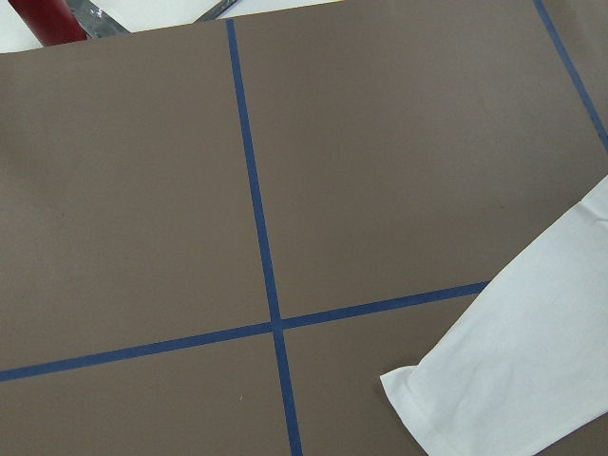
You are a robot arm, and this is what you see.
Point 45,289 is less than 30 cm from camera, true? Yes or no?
no
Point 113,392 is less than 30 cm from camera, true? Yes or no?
no
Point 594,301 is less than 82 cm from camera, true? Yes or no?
yes
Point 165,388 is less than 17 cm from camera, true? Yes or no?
no
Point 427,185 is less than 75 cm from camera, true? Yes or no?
yes
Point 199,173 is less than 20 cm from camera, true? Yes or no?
no
